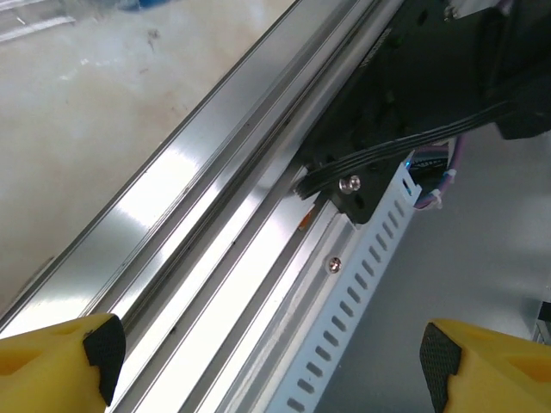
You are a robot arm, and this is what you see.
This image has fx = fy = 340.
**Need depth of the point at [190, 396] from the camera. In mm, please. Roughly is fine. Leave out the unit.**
162

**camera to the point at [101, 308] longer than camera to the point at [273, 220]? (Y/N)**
N

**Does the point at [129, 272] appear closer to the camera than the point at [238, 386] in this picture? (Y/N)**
Y

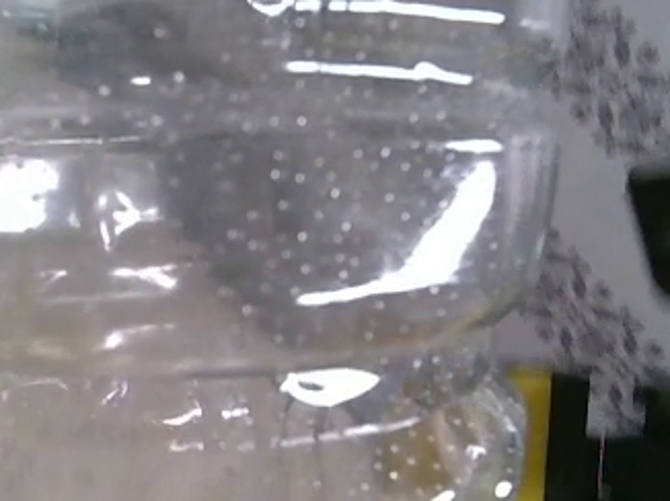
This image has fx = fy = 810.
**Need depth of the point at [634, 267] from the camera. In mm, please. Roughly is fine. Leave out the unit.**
667

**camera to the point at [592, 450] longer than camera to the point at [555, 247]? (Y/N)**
N

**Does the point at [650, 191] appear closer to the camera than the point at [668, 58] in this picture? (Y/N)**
Y

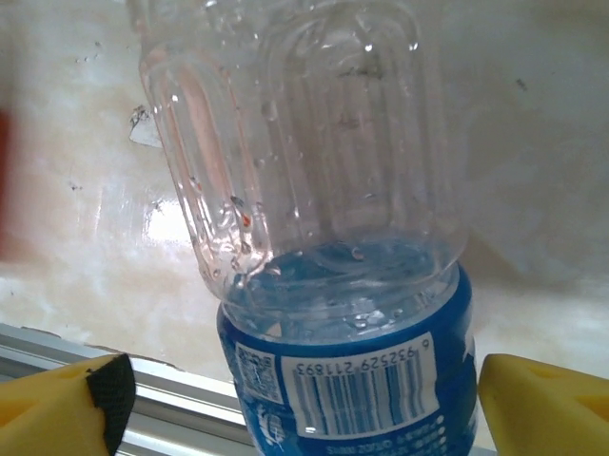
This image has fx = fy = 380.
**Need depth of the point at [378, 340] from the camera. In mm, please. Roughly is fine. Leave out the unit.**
73

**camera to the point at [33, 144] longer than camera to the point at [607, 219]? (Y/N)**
Y

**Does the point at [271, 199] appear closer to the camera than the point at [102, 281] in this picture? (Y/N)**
Y

